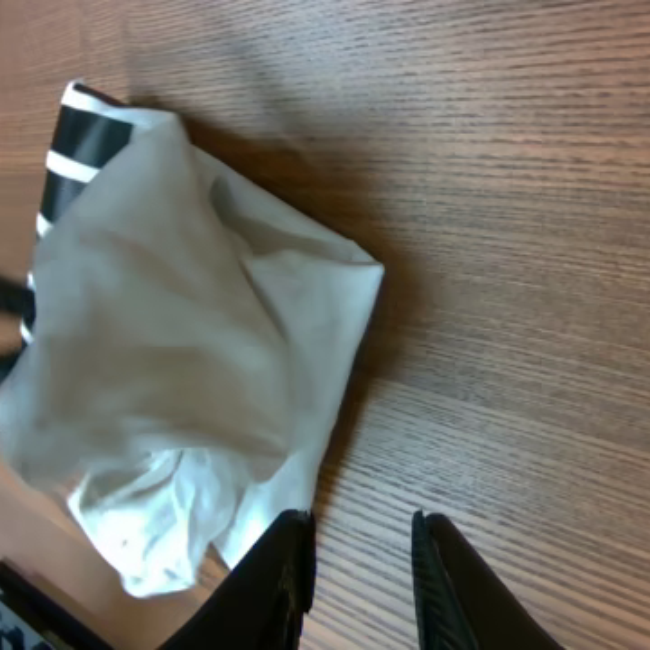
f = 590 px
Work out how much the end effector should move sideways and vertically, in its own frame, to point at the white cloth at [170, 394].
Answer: left: 7.2 centimetres and down: 4.3 centimetres
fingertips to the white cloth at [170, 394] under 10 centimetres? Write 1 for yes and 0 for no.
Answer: 0
